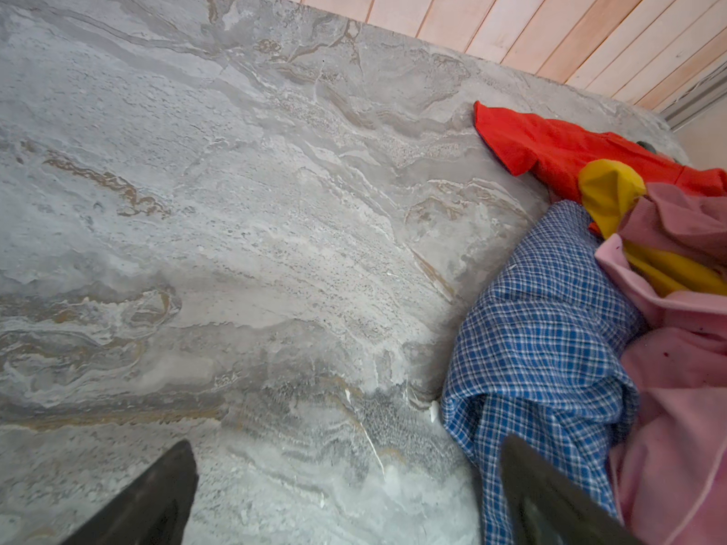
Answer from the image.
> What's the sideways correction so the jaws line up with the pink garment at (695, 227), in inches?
Maybe 10 inches right.
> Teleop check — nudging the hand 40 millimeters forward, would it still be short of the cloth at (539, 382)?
yes
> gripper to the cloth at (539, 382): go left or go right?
I'd say right.
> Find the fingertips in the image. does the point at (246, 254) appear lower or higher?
In the image, the point at (246, 254) appears higher than the fingertips.
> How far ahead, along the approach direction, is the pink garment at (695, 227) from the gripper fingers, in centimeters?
Roughly 15 centimeters ahead of the tips.
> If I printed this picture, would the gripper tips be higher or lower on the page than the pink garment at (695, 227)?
The gripper tips are lower in the picture.
